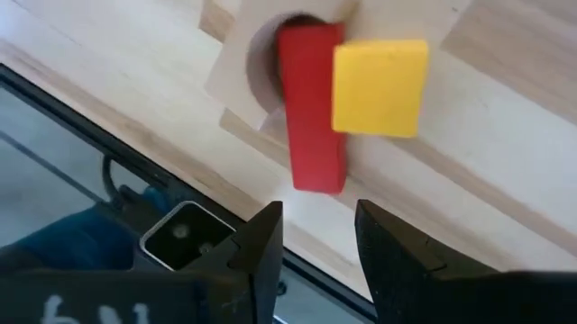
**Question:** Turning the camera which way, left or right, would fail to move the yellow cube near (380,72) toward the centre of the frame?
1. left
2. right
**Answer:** 1

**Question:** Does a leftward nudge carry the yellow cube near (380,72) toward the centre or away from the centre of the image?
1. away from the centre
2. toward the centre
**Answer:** 2

